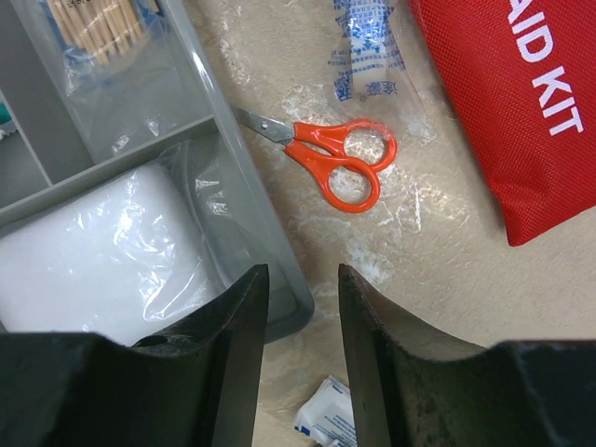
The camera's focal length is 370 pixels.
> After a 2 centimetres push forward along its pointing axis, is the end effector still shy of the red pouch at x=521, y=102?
Yep
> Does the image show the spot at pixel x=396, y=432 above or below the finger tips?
Below
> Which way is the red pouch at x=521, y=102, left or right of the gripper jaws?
Right
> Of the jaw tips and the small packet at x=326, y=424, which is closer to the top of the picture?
The jaw tips
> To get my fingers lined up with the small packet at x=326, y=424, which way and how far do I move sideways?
Right by 1.2 centimetres
